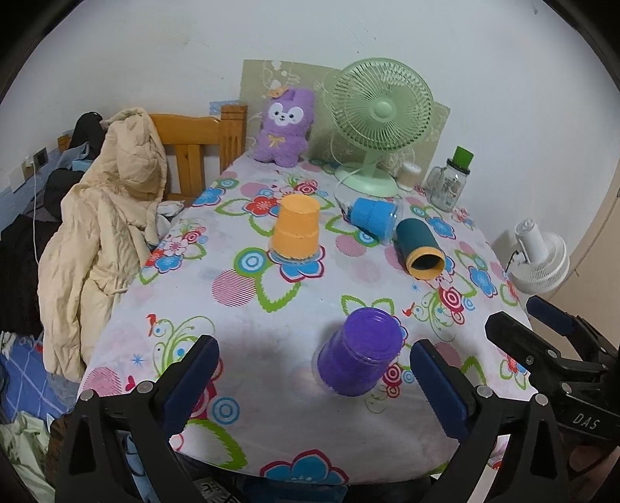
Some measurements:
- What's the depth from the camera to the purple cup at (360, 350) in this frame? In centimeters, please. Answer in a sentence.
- In this image, the depth of the purple cup at (360, 350) is roughly 17.4 centimeters.
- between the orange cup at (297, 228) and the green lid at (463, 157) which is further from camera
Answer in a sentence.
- Comparing the green lid at (463, 157) and the orange cup at (297, 228), the more distant object is the green lid.
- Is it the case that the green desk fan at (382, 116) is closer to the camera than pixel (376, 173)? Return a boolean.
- True
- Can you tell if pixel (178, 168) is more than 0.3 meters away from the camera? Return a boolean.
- True
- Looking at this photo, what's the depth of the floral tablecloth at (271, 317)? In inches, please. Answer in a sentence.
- In this image, the depth of the floral tablecloth at (271, 317) is roughly 10.6 inches.
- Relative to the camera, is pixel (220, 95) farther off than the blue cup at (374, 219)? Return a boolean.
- True
